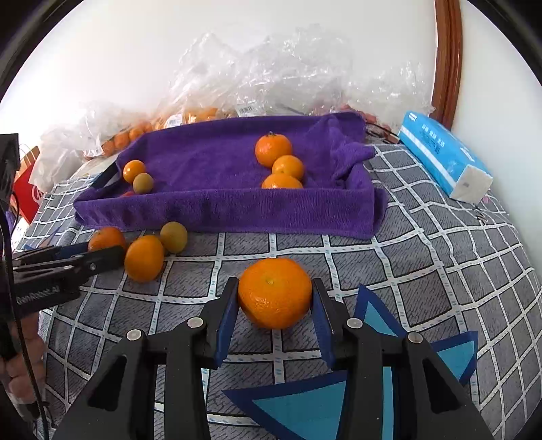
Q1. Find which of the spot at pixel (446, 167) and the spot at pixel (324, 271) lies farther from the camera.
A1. spot at pixel (446, 167)

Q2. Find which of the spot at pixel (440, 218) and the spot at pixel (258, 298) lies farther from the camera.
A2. spot at pixel (440, 218)

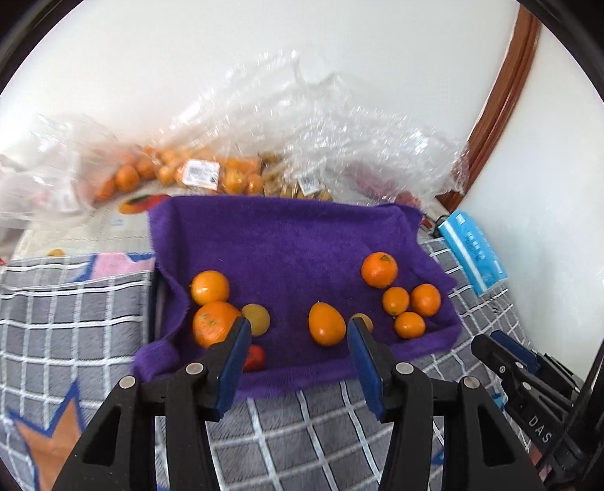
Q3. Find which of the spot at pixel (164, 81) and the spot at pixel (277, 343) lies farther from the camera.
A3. spot at pixel (164, 81)

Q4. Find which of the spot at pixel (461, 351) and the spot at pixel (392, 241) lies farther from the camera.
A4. spot at pixel (392, 241)

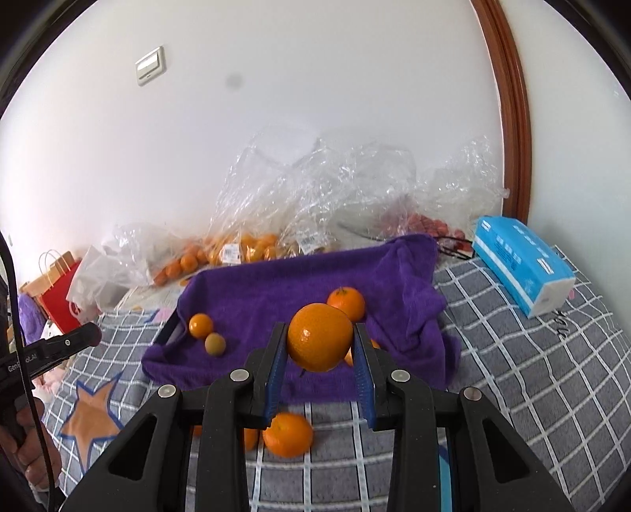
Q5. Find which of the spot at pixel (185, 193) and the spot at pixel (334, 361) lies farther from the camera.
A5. spot at pixel (185, 193)

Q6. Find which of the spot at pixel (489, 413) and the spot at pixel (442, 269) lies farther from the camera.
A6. spot at pixel (442, 269)

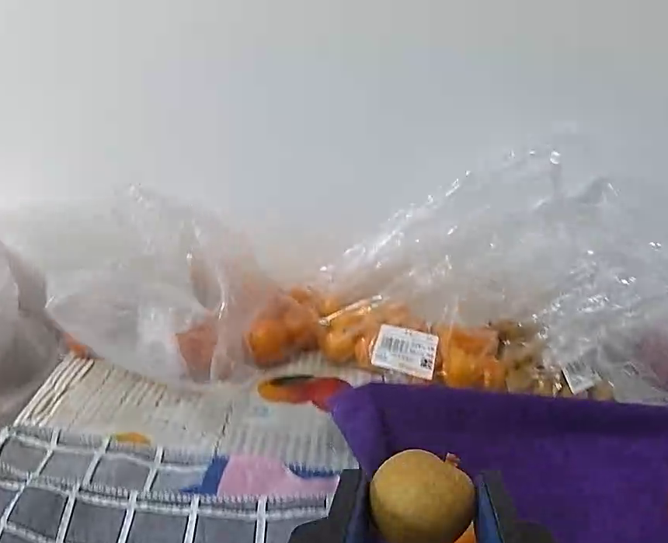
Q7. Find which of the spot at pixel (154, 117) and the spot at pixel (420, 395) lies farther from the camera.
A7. spot at pixel (154, 117)

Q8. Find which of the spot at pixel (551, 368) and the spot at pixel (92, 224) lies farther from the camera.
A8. spot at pixel (92, 224)

